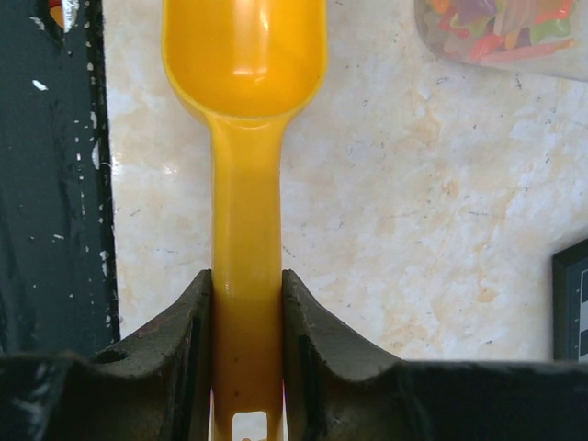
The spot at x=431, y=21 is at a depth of 0.201 metres.
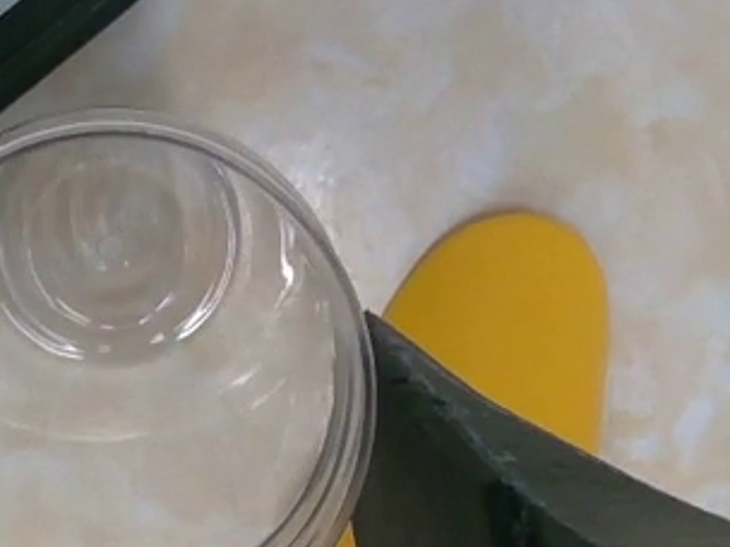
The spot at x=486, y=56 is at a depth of 0.247 metres.
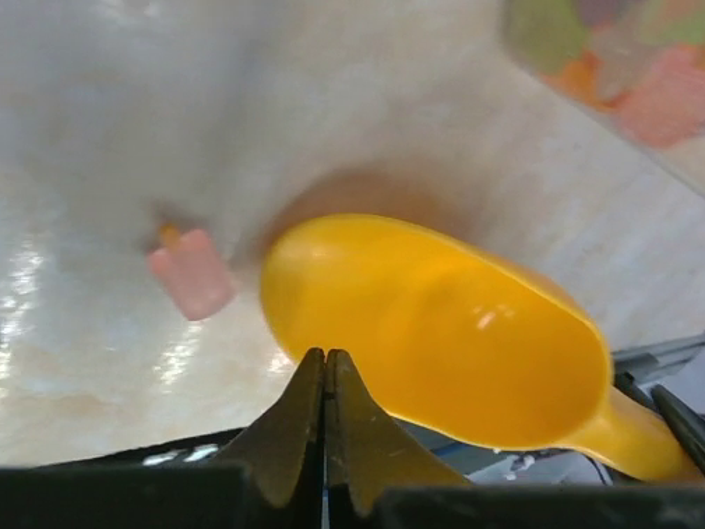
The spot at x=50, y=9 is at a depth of 0.088 metres.
